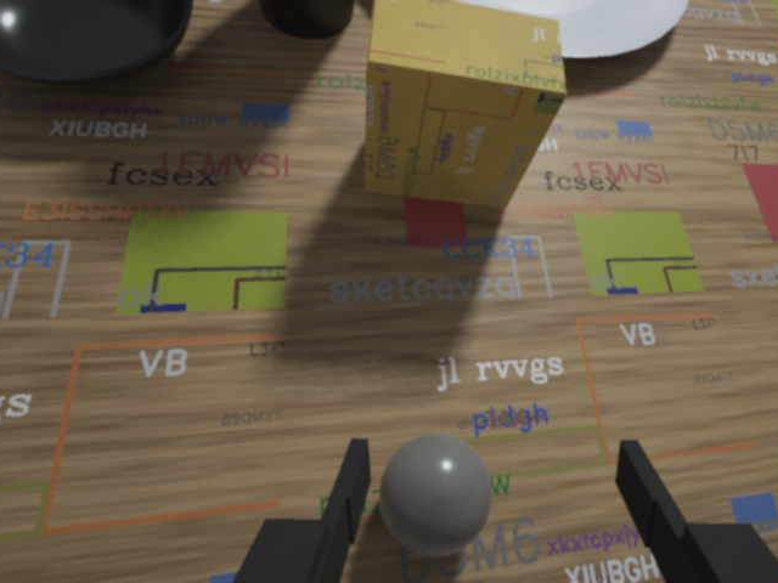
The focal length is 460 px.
Is the ball or the box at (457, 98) nearer my end effector?
The ball
How far left or right should I steer the arm to line up with the point at (501, 154)?
Right 0.7 centimetres
Which way and how far, horizontally and vertically, to line the fingers up with the point at (242, 522)?
Left 8.8 centimetres and down 3.7 centimetres
